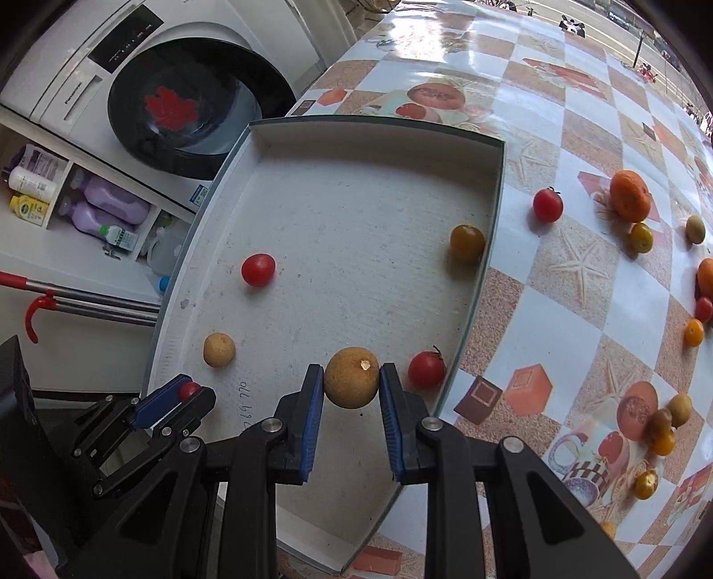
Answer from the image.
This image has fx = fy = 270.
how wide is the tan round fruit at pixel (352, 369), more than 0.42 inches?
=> yes
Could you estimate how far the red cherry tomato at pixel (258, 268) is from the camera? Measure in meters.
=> About 0.174 meters from the camera.
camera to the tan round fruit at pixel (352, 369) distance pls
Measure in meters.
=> Roughly 0.109 meters from the viewpoint.
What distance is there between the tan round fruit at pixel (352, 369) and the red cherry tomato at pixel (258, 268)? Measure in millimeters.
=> About 103 millimeters.
